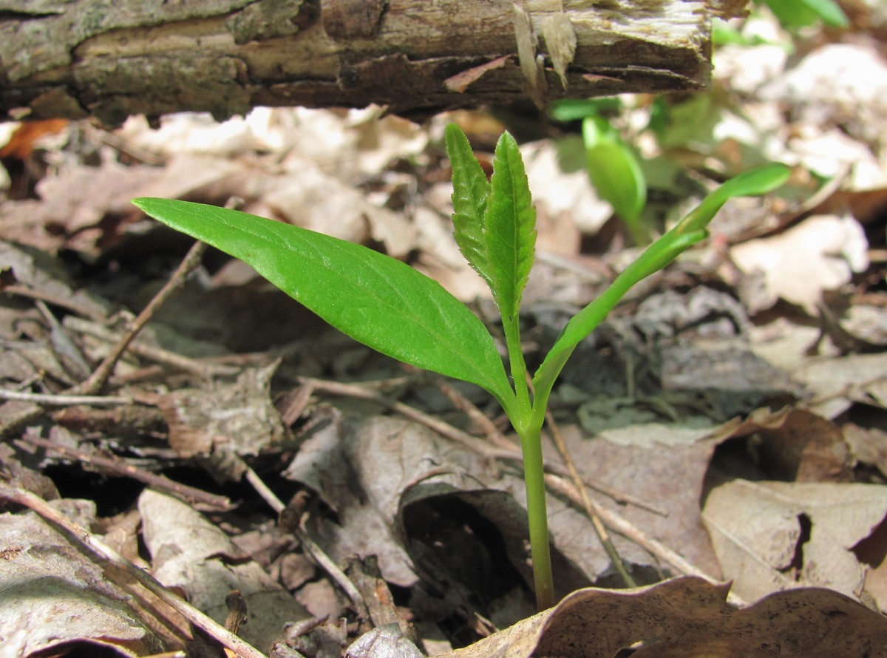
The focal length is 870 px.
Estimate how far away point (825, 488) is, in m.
0.111
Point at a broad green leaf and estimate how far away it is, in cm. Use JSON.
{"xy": [351, 292], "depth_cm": 8.3}
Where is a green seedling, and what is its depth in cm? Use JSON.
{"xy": [430, 307], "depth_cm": 8.7}
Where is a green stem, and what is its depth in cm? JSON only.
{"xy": [537, 515], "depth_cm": 9.0}
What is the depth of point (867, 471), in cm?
11.7
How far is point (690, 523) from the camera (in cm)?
10.7
